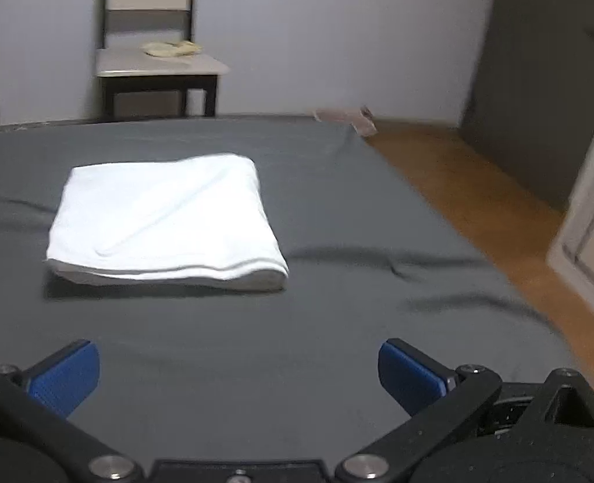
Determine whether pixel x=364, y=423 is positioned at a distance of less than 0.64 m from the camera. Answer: Yes.
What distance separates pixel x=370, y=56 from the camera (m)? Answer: 2.016
